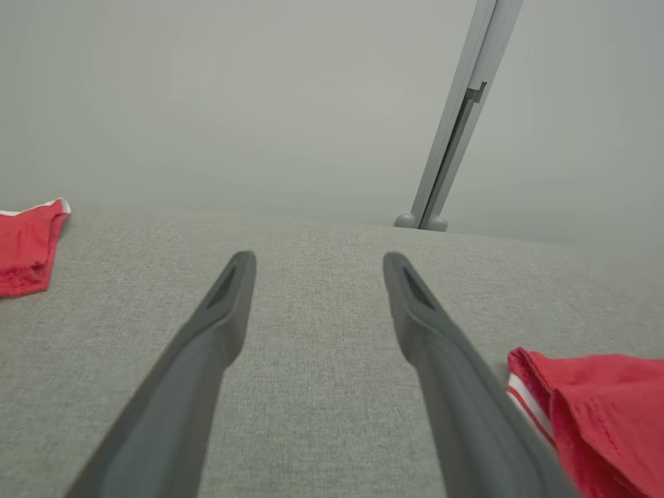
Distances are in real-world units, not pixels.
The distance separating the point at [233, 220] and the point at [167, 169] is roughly 13.4 in.
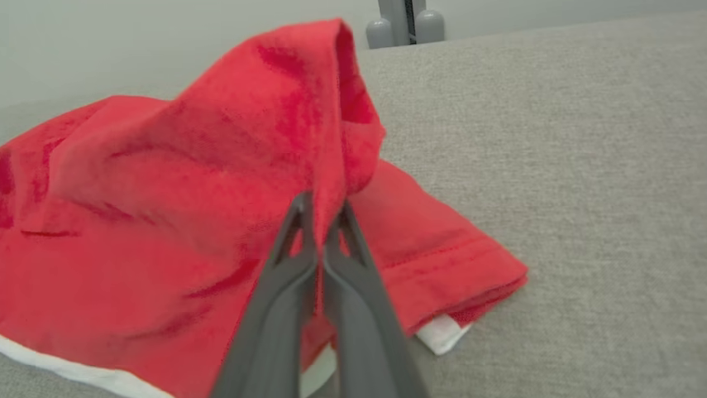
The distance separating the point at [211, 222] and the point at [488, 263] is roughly 4.3 in.
